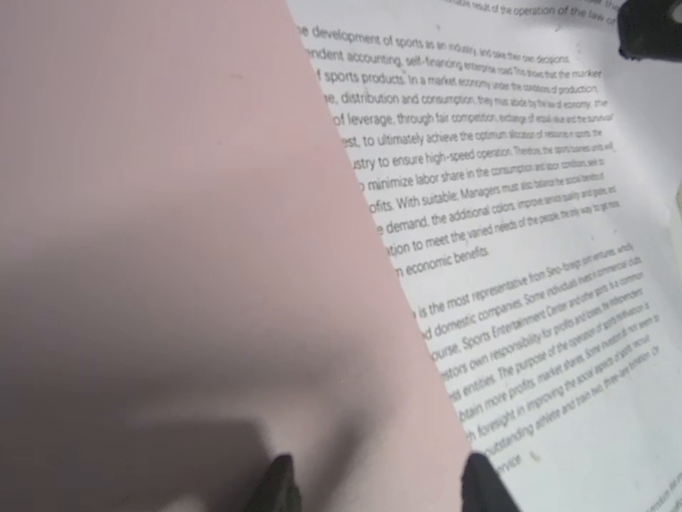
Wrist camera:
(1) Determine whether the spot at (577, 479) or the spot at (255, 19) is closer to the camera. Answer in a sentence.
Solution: That's the spot at (255, 19).
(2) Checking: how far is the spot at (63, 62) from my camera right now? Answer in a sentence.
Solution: It's about 0.091m away.
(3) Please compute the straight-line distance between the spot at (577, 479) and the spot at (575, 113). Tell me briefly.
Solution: 0.120m
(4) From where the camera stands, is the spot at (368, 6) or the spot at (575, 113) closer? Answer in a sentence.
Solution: That would be the spot at (368, 6).
